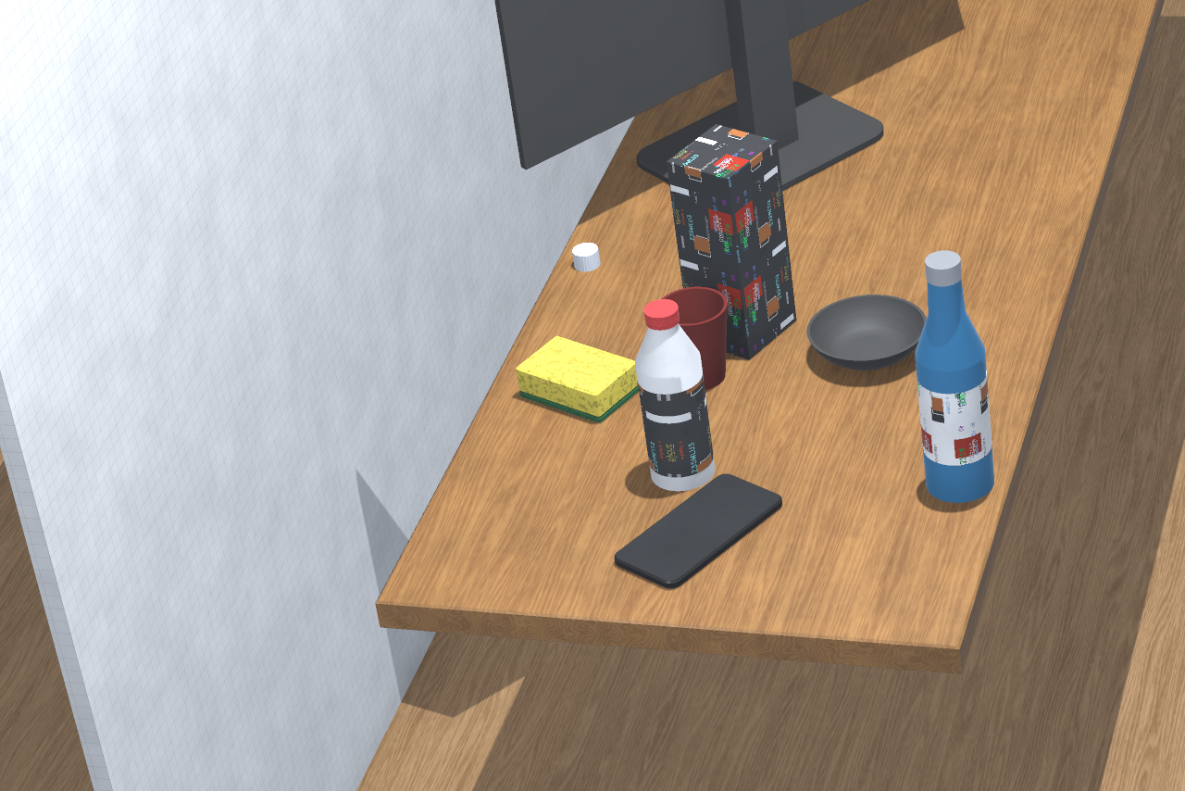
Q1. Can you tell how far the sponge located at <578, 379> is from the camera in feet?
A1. 10.1 feet

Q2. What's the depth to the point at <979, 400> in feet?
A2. 9.4 feet

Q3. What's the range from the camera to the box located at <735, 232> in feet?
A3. 10.1 feet

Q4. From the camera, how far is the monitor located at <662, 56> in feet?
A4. 10.9 feet

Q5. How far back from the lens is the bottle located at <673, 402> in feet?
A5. 9.6 feet

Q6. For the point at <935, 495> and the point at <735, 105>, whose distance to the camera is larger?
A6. the point at <735, 105>

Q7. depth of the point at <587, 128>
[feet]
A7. 10.8 feet

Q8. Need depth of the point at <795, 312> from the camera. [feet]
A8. 10.4 feet

